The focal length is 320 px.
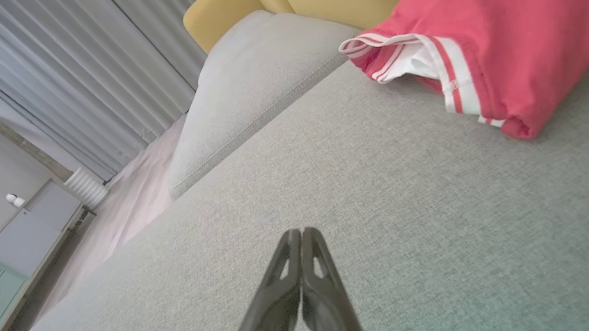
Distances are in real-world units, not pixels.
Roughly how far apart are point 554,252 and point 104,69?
4118 mm

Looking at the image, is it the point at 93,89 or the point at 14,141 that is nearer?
the point at 14,141

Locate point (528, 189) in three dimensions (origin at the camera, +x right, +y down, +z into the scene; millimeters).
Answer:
(115, 11, 151)

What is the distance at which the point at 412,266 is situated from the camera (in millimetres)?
157

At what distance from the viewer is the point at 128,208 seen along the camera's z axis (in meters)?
2.341

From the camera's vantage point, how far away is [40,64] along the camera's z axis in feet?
11.014

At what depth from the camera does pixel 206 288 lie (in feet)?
0.783

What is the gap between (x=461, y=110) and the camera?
17.5 centimetres

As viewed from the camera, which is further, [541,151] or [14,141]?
[14,141]

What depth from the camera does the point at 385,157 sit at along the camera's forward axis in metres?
0.224

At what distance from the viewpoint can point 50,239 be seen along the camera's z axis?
2.392 meters

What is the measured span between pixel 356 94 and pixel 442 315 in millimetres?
235

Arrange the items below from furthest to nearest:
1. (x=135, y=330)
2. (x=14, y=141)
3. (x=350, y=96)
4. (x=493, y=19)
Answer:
1. (x=14, y=141)
2. (x=350, y=96)
3. (x=135, y=330)
4. (x=493, y=19)

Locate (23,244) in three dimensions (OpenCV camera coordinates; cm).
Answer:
(-193.9, 55.7, 217.0)

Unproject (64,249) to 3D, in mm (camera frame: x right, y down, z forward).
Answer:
(-2078, 750, 2747)

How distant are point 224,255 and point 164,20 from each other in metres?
3.730

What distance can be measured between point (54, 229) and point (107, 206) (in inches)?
18.96

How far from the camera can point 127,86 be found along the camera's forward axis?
3612 mm

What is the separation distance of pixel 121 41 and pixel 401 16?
3.827 metres

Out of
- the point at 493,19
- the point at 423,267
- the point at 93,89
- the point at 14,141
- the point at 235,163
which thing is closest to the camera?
the point at 423,267

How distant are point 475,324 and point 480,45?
0.482 ft

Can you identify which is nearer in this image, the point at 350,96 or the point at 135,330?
the point at 135,330

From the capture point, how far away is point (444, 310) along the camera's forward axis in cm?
13.5
